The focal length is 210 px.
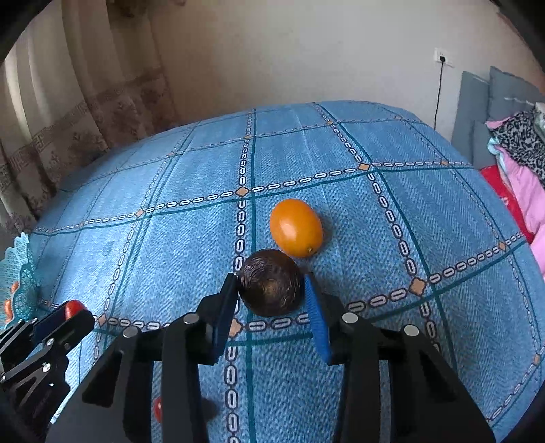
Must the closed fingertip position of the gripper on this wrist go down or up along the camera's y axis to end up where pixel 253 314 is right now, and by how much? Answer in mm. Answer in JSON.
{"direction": "down", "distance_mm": 21}

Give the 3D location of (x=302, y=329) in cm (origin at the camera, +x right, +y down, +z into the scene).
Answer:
(1.9, 6.2, 11.4)

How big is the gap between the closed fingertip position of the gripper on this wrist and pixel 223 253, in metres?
0.052

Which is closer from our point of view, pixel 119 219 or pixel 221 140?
pixel 119 219

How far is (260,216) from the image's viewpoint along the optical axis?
0.181m

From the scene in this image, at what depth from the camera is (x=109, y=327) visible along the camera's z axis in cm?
12.3

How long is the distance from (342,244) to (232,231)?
0.089m

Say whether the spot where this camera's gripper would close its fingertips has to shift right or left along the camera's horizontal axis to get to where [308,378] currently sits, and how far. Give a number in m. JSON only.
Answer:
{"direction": "right", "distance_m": 0.020}

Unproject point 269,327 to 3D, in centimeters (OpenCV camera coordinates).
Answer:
(-0.1, 6.3, 11.8)

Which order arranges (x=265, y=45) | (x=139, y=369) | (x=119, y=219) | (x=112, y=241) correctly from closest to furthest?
(x=139, y=369), (x=112, y=241), (x=119, y=219), (x=265, y=45)

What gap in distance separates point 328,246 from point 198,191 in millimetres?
149

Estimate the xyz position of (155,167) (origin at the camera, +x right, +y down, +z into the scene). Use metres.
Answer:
(-0.174, -0.087, 0.275)

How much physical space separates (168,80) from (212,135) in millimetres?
839

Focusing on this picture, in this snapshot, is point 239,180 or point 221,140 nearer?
point 239,180

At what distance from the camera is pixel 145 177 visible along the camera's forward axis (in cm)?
26.1

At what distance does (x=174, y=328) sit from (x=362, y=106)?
42.7 centimetres

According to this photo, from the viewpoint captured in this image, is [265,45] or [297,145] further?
[265,45]

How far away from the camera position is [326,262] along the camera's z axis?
0.457 feet

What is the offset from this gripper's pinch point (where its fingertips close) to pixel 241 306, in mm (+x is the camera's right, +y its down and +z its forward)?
(-20, 17, 1)

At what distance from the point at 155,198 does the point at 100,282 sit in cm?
11.6

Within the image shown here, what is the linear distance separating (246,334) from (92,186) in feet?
1.258

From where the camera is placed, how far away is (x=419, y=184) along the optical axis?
0.171m

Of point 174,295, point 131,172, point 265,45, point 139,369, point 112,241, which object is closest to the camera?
point 139,369

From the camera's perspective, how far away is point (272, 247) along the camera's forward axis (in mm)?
157

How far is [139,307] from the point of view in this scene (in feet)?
0.445

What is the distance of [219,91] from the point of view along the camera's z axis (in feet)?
2.805

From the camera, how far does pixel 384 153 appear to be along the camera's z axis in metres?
0.208
